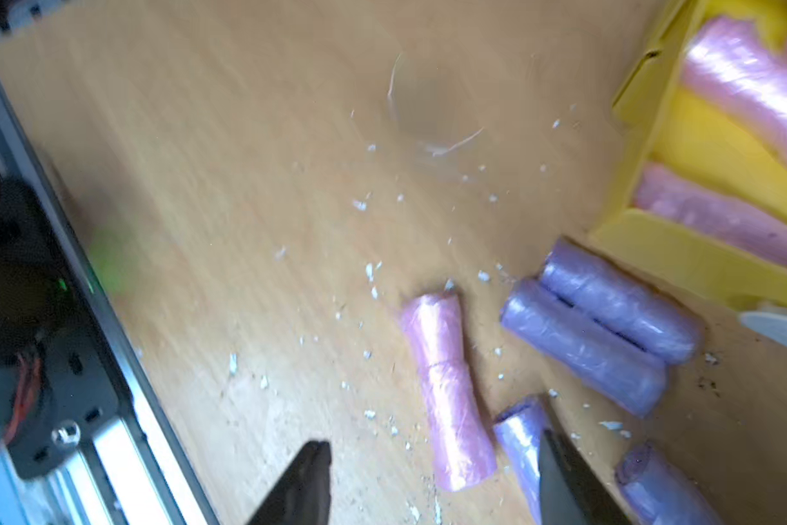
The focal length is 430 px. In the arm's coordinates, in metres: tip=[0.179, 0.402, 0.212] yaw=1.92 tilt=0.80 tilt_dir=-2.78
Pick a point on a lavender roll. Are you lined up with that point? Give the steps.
Lavender roll: pixel (607, 362)
Spot straight below the gripper: (428, 409)
Gap right in the picture: about 0.110 m
Gap up in the picture: about 0.027 m
Picture right, in the arm's axes = (cos(yaw), sin(yaw)) = (cos(1.92), sin(1.92)) = (-0.342, 0.940)
Picture up, in the arm's axes = (-sin(yaw), cos(yaw)) = (-0.940, -0.342)
Move = gap right * picture right + gap up * picture up = 0.110 * (-0.342, 0.940) + 0.027 * (-0.940, -0.342) = (-0.063, 0.094) m
Target = tip + move = (0.179, 0.402) + (-0.063, 0.094) = (0.116, 0.496) m
Distance to move = sqrt((-0.063)^2 + 0.094^2) = 0.113 m
Lined up (within 0.02 m)? 0.113 >= 0.02, so no
